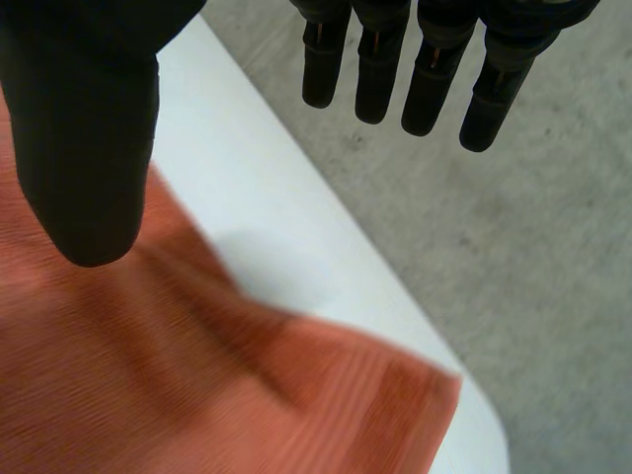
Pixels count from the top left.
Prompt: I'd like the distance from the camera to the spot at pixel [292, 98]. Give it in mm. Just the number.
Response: 587

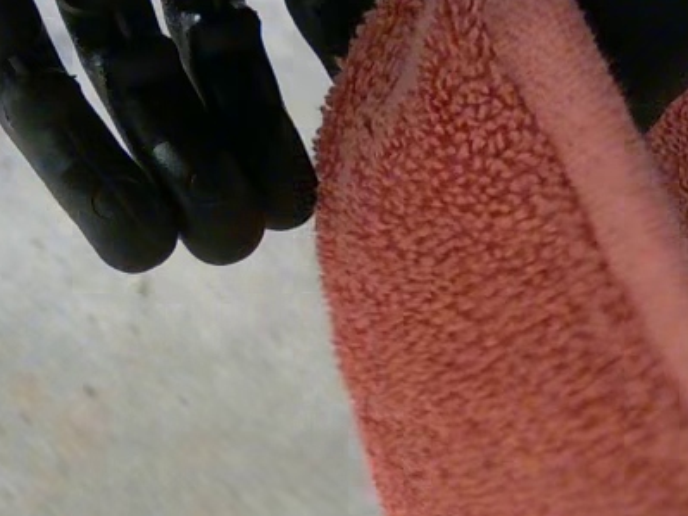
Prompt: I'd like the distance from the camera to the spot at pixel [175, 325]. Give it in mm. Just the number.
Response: 554

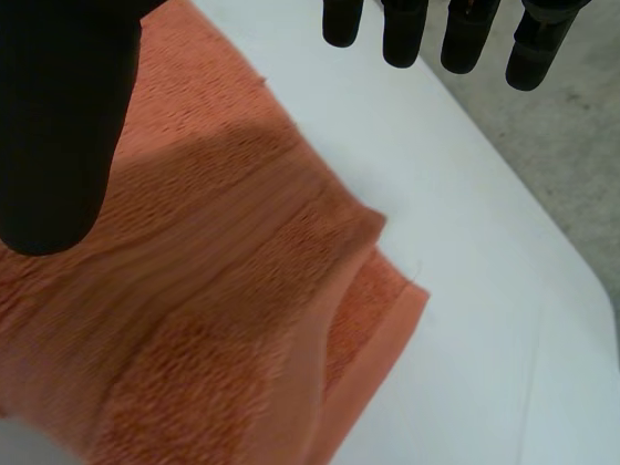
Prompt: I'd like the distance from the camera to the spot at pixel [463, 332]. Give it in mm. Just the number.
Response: 273

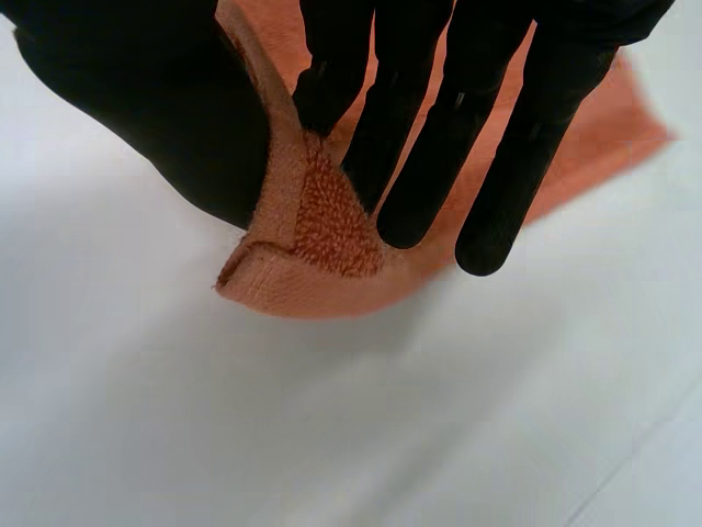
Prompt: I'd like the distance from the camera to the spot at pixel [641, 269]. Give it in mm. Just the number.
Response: 282

